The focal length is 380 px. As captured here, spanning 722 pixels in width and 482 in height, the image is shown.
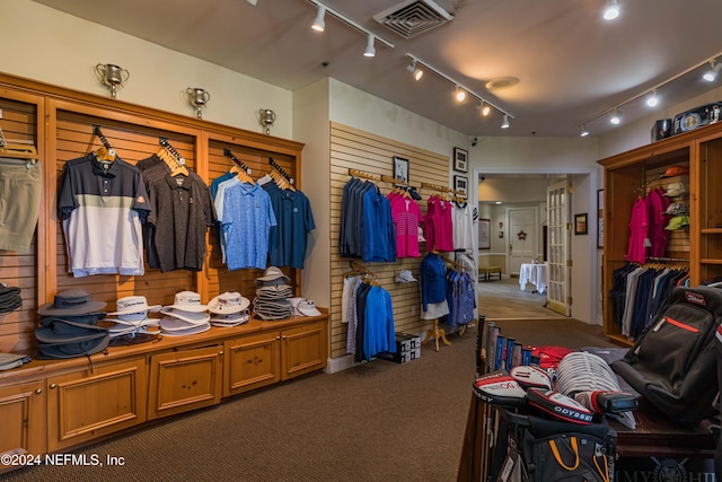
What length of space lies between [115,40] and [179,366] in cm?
275

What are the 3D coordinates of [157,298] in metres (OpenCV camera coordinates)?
(-1.83, 0.52, 3.41)

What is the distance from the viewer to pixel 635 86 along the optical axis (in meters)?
4.33

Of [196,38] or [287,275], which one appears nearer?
[196,38]

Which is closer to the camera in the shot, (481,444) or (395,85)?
(481,444)

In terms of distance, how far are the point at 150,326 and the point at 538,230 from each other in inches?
487

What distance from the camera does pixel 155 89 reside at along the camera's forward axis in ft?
11.2

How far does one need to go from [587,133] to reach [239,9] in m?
5.21

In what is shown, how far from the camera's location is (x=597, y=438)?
107 centimetres

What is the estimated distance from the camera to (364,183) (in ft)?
13.9

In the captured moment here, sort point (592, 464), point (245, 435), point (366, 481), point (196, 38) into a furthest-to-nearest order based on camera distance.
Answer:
point (196, 38)
point (245, 435)
point (366, 481)
point (592, 464)

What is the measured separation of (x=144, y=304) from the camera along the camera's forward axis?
3.01 metres

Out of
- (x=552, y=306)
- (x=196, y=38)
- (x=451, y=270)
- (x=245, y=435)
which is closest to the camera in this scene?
(x=245, y=435)

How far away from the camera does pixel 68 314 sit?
256 cm

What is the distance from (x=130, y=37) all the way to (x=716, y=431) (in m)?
4.42

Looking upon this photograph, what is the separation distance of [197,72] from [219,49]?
14.3 inches

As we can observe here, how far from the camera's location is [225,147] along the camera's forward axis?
12.8 feet

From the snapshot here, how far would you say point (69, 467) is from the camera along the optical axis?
7.83 ft

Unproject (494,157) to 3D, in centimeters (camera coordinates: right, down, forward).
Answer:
(229, -143, 649)

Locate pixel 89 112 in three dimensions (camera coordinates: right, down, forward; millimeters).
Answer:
(-2073, -983, 2900)

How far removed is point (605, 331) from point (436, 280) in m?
2.50

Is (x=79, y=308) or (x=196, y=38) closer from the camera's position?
(x=79, y=308)

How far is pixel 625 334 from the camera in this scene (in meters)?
4.88
